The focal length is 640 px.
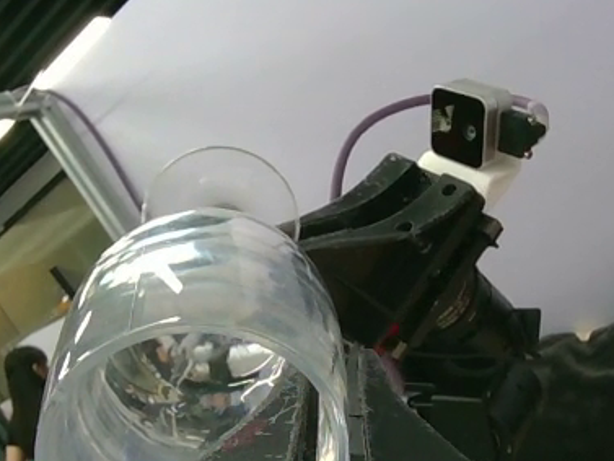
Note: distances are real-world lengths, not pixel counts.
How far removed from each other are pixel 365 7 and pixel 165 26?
28.3 cm

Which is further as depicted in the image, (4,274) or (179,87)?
(4,274)

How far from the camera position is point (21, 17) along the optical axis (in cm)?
291.9

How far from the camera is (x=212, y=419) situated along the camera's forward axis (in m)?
0.155

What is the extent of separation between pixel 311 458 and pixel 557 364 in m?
0.659

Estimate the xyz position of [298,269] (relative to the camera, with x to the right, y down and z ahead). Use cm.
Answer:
(-0.2, 1.0, 15.6)

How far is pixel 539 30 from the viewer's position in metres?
0.676

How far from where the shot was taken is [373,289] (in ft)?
0.992

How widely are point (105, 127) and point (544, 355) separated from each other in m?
0.688

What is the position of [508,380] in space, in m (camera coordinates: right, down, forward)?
(0.133, 0.099, 0.407)

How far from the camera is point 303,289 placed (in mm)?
149

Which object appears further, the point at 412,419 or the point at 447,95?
the point at 447,95

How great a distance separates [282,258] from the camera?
0.155 metres

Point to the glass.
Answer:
(207, 346)

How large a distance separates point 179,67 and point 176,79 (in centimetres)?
1.6

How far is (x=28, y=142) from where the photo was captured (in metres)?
4.214

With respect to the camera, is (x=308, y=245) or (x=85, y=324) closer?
(x=85, y=324)

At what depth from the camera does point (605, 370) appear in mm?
618
